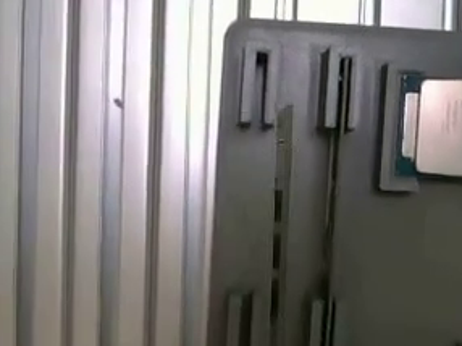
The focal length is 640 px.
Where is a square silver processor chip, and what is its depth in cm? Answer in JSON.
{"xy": [457, 122], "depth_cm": 27.8}
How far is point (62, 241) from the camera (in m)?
0.305
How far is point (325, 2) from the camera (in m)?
0.299
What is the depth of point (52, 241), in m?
0.305
